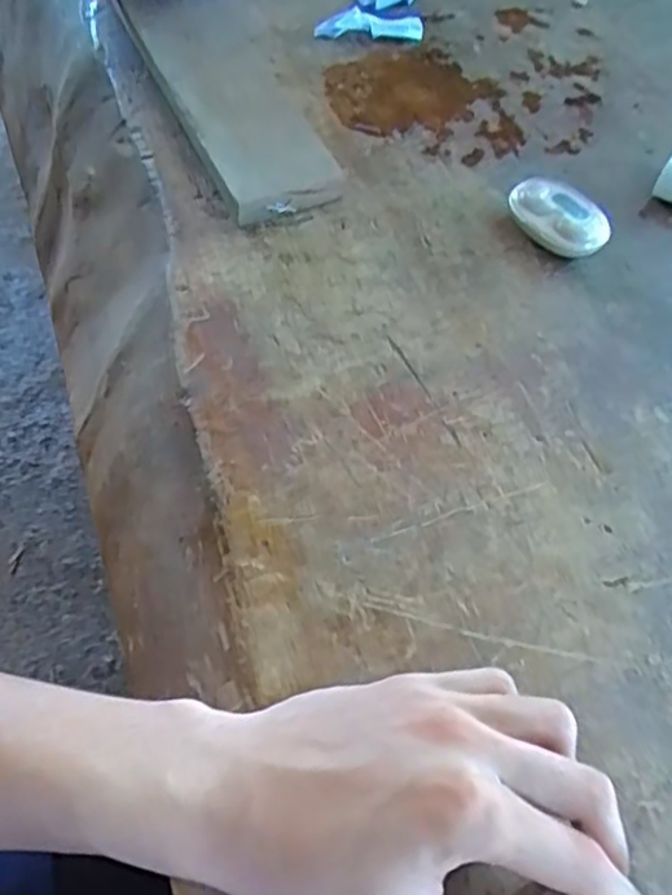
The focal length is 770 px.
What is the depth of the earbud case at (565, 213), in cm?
45.8
